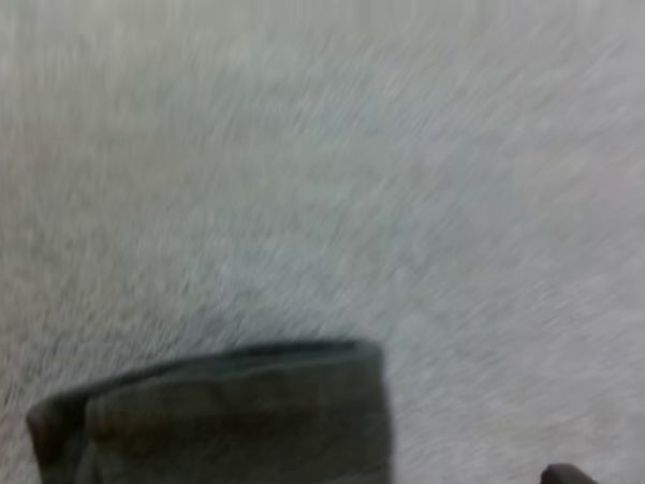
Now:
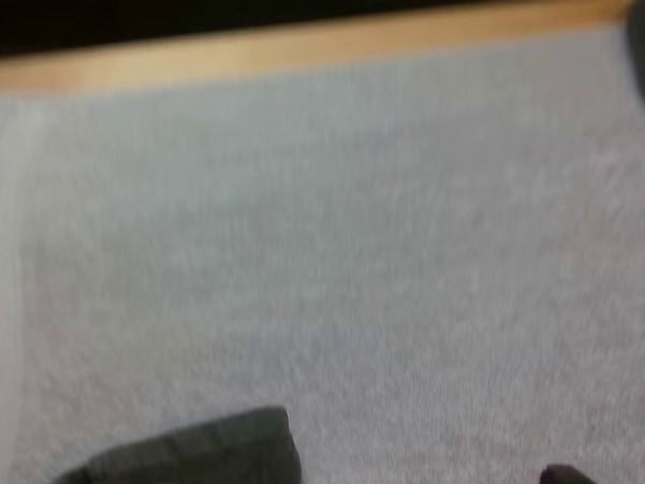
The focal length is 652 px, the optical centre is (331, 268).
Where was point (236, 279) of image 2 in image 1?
[323, 110]
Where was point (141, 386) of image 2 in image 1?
[169, 262]
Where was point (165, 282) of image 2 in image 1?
[213, 96]
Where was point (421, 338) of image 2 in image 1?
[588, 253]
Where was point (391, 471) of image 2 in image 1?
[513, 445]
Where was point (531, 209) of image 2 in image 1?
out of view
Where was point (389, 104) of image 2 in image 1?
out of view
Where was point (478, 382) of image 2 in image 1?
out of view
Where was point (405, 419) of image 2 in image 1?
[544, 373]
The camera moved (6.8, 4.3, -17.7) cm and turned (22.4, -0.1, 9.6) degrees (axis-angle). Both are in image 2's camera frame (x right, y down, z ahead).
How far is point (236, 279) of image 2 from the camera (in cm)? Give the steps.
Match in image 1: (323, 110)
Lens distortion: small
Corrected for the turn = (323, 110) rotated by (-22.4, 0.1, -9.6) degrees = (320, 371)
Shift in y = 371 - 279 = 92 px
Pixels from centre = 371 - 268 = 103 px
Depth = (focal length · move down - pixels from centre · move ahead) / shift = (652 · 4.3 - 103 · (-17.7)) / 92 = (2803.6 - (-1823.1)) / 92 = 4626.7 / 92 = 50.3 cm
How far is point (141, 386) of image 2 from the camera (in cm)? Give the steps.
Match in image 1: (169, 262)
Lens distortion: small
Corrected for the turn = (169, 262) rotated by (-22.4, 0.1, -9.6) degrees = (180, 559)
Shift in y = 559 - 386 = 173 px
Pixels from centre = 559 - 268 = 291 px
Depth = (focal length · move down - pixels from centre · move ahead) / shift = (652 · 4.3 - 291 · (-17.7)) / 173 = (2803.6 - (-5150.7)) / 173 = 7954.3 / 173 = 46.0 cm
